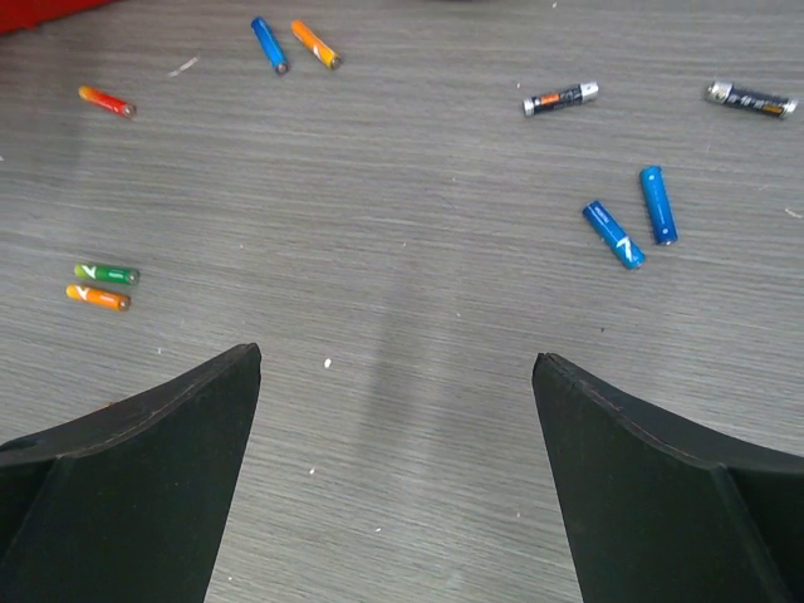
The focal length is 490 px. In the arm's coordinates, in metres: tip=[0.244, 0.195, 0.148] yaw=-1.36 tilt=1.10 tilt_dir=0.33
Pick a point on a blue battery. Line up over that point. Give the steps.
Blue battery: at (598, 216)
Going straight down, the gripper lands at: (451, 381)
Gap right in the picture ~ 0.082 m
Gap up in the picture ~ 0.088 m
Picture right, in the arm's axes = (cos(yaw), sin(yaw)) = (cos(-1.36), sin(-1.36)) = (0.209, -0.978)
Picture up, in the arm's axes = (-sin(yaw), cos(yaw)) = (0.978, 0.209)
Move = gap right * picture right + gap up * picture up = 0.082 * (0.209, -0.978) + 0.088 * (0.978, 0.209) = (0.103, -0.062) m
New position = tip + move = (0.244, 0.195) + (0.103, -0.062) = (0.347, 0.133) m
Distance to move = sqrt(0.103**2 + (-0.062)**2) = 0.120 m
Lined up to begin with (within 0.02 m)? 0.120 >= 0.02, so no
